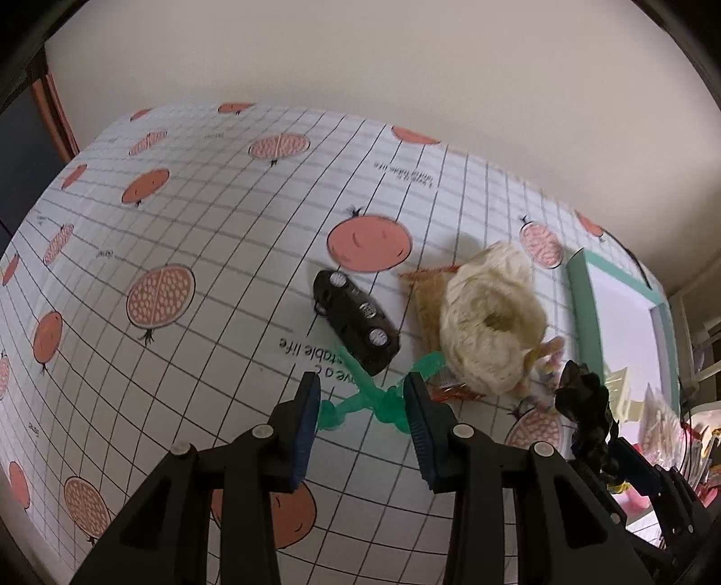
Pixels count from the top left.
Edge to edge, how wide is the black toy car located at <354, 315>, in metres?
Approx. 0.033 m
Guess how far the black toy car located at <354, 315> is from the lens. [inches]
Approx. 6.4 in
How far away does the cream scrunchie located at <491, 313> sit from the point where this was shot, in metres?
Approx. 0.163 m
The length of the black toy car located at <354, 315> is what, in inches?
Approx. 2.8 in
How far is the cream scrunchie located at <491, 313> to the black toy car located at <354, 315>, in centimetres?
Approx. 8.8 cm
